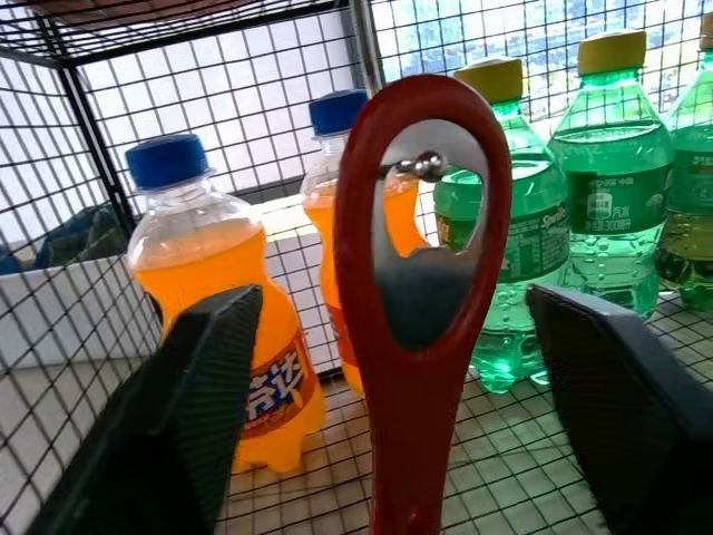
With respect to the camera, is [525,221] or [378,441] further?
[525,221]

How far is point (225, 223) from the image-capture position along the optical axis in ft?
0.594

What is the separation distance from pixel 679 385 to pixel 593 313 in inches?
0.72

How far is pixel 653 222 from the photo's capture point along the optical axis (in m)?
0.233

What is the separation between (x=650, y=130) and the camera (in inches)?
8.72

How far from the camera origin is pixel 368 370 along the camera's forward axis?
3.08 inches

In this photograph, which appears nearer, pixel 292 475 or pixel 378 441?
pixel 378 441

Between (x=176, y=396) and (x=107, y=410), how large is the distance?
0.033 ft

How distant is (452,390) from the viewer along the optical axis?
8.6 cm

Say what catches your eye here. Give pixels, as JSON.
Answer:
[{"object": "red bottle opener", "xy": [419, 280]}]

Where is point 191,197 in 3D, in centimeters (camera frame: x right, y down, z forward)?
(-7.0, -3.0, 18.2)

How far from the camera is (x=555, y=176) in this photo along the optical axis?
0.210 m

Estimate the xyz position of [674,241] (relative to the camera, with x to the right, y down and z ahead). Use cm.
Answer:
(19.7, -1.9, 27.5)

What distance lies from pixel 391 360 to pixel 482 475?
0.168 metres

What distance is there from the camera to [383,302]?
3.11 inches

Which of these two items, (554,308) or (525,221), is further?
(525,221)

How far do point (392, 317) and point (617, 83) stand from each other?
0.730 feet

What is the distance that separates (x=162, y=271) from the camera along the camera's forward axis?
6.86 inches
